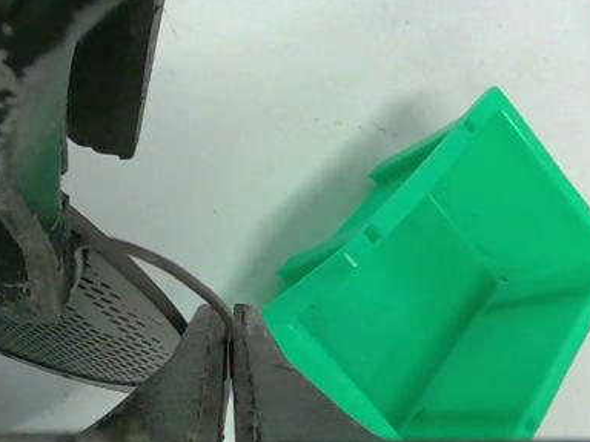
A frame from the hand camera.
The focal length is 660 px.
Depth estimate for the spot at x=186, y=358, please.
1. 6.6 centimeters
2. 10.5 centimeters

2

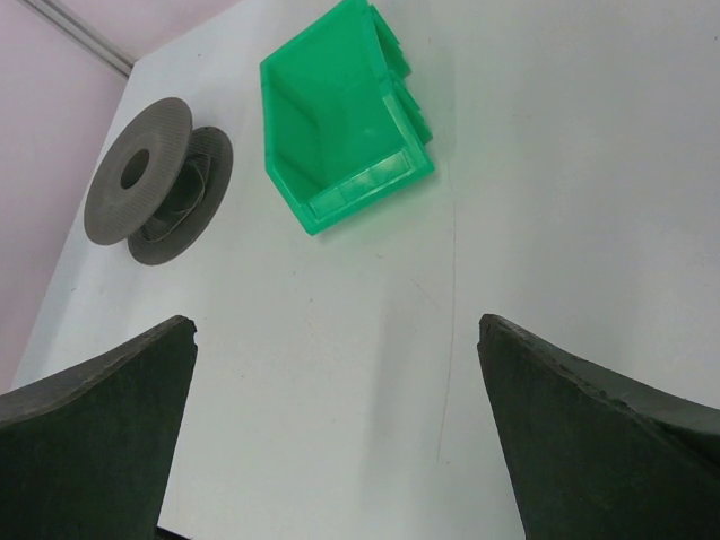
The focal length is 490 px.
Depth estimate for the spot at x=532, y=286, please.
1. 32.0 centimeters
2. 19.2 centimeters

1

